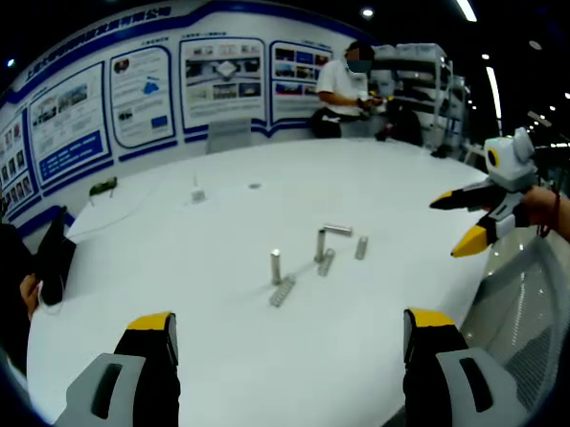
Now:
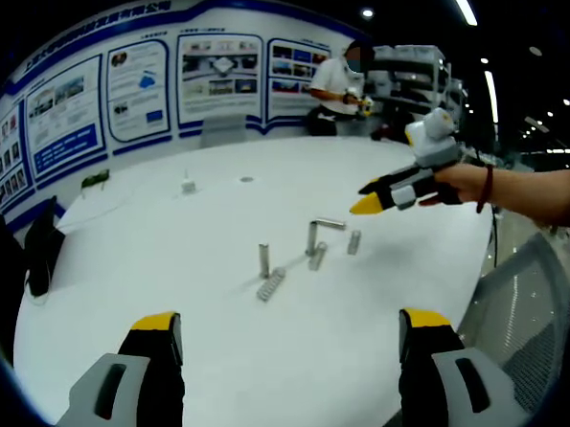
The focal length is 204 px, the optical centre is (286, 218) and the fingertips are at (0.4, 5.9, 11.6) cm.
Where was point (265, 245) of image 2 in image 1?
[277, 255]
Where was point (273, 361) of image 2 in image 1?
[284, 363]
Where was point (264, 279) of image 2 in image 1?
[276, 286]
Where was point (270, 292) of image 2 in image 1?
[282, 298]
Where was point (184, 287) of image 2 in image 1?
[196, 295]
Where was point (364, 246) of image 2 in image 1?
[371, 251]
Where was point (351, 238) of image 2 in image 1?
[358, 244]
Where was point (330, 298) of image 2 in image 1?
[338, 302]
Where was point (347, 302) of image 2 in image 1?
[354, 305]
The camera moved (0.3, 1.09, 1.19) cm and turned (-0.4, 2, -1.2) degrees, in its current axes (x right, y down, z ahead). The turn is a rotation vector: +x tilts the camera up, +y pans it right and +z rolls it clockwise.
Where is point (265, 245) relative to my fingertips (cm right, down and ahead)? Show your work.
Match in image 1: (277, 255)
Lens distortion: small
Corrected for the turn = (277, 255) rotated by (0.4, -2, 1.2) degrees = (269, 253)
Disparity in y = 253 − 245 = 8 px, too small to triangulate
Depth ≈ 24.4 cm
Right of the camera = (x − centre x) × depth ÷ focal length = (265 − 286) × 24.4 ÷ 204 = -2.5 cm
Down from the camera = (y − centre y) × depth ÷ focal length = (245 − 218) × 24.4 ÷ 204 = 3.2 cm
From the fingertips = (right, down, depth) − fingertips = (-2.5, 3.2, 24.4) − (0.4, 5.9, 11.6) = (-2.9, -2.7, 12.8) cm
If I closed now, would that point be between the fingertips? no
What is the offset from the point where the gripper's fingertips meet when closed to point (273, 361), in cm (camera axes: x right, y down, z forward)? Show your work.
Match in image 1: (284, 363)
Lens distortion: too large to triangulate
Depth ≈ 17.1 cm
Right of the camera ≈ -1.3 cm
Down from the camera ≈ 14.7 cm
From the fingertips = (right, down, depth) − fingertips = (-1.3, 14.7, 17.1) − (0.4, 5.9, 11.6) = (-1.7, 8.8, 5.5) cm
If I closed now, would that point be between the fingertips? no
